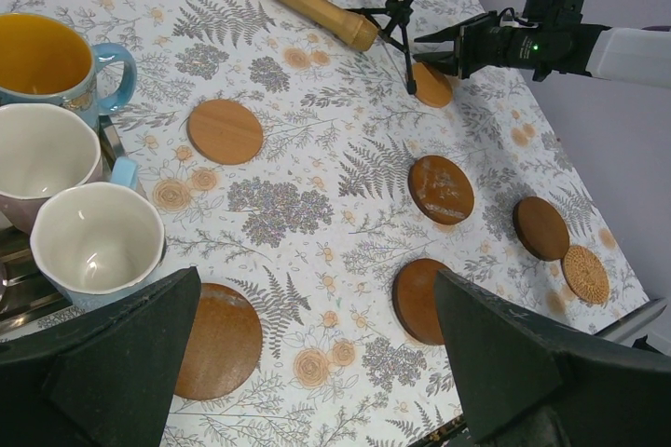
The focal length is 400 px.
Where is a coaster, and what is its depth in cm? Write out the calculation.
Location: (226, 337)
Endpoints: (210, 399), (238, 293)
Size in the image = sqrt((238 - 210)^2 + (399 - 293)^2) = 110 px
True size ≈ 10.1 cm
Depth = focal length * true size / size in the image = 400 * 10.1 / 110 = 36.7 cm
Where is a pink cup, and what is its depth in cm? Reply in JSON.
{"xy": [32, 153], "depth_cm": 32.7}
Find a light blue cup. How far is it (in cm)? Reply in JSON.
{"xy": [34, 64], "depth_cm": 35.2}
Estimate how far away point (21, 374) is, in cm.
6.1
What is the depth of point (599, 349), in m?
0.07
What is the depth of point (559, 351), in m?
0.07
